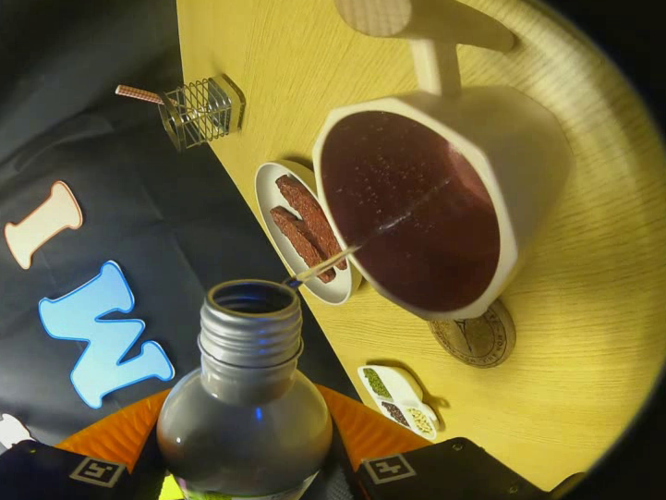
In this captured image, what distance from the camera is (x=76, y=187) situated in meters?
0.553

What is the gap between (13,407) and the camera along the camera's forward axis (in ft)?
1.149

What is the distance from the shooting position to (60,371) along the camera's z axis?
43.8 centimetres

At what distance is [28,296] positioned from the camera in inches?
18.01

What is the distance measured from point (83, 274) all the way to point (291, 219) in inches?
21.01

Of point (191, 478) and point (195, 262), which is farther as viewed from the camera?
point (195, 262)

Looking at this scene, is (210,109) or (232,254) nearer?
(210,109)

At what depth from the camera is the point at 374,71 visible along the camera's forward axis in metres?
0.189

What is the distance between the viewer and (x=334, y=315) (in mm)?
478

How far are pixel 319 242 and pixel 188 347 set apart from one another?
0.413 metres

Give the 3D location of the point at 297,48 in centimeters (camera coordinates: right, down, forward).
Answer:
(-1.3, -21.5, 22.2)

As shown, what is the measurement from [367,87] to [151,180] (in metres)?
0.605

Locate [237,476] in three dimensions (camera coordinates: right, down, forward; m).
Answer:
(-0.024, 0.086, 0.069)

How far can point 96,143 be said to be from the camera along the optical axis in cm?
59.1

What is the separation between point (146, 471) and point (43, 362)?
0.757 m

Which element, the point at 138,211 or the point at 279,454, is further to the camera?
the point at 138,211

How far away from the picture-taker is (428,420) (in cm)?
30.4

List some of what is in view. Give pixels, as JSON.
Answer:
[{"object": "yellow wood-grain tabletop", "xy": [606, 315]}, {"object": "white faceted cup", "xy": [505, 176]}]
